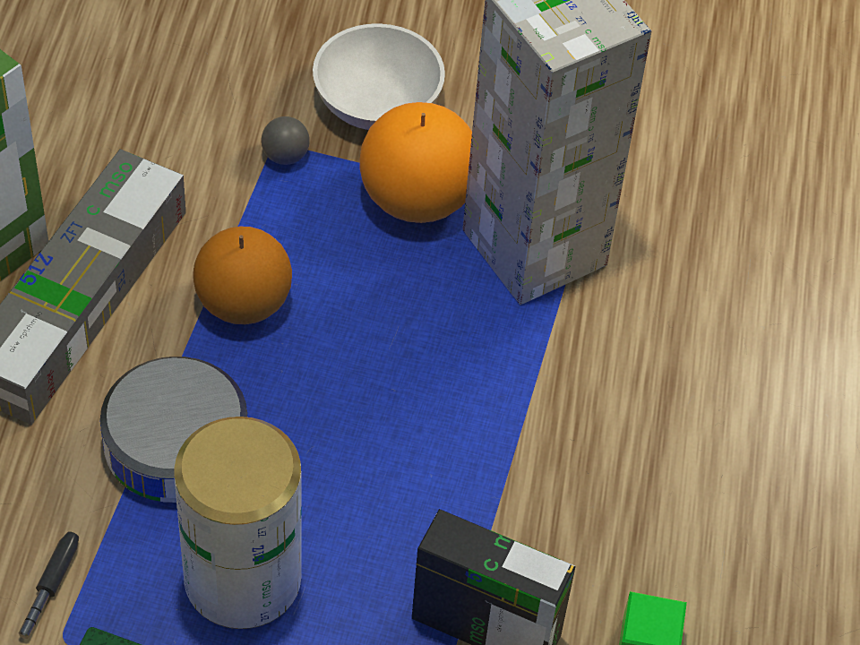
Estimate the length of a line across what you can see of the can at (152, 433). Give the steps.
Actual span ≈ 8.7 cm
Edges: (115, 478), (211, 364)
Apparent span = √((211 − 115)² + (478 − 364)²) = 149 px
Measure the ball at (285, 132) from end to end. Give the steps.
Actual span ≈ 3.1 cm
Edges: (285, 116), (285, 164)
Apparent span = 164 − 116 = 48 px
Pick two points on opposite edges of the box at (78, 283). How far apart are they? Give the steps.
Actual span ≈ 5.7 cm
Edges: (38, 254), (114, 309)
Apparent span = √((114 − 38)² + (309 − 254)²) = 94 px
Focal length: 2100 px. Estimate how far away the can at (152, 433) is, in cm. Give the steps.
Distance from the camera = focal length × actual span / apparent span = 2100 × 8.7 / 149 = 122.6 cm
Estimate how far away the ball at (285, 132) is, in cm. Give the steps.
Distance from the camera = focal length × actual span / apparent span = 2100 × 3.1 / 48 = 135.6 cm
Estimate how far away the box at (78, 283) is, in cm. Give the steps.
Distance from the camera = focal length × actual span / apparent span = 2100 × 5.7 / 94 = 127.3 cm
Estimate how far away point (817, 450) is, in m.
1.26
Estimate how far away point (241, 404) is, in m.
1.22
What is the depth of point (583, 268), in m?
1.32
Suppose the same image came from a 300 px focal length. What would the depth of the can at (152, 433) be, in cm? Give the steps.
Distance from the camera = focal length × actual span / apparent span = 300 × 8.7 / 149 = 17.5 cm
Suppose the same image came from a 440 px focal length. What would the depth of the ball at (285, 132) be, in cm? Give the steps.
Distance from the camera = focal length × actual span / apparent span = 440 × 3.1 / 48 = 28.4 cm
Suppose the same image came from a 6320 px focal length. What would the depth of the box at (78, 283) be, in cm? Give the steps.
Distance from the camera = focal length × actual span / apparent span = 6320 × 5.7 / 94 = 383.2 cm
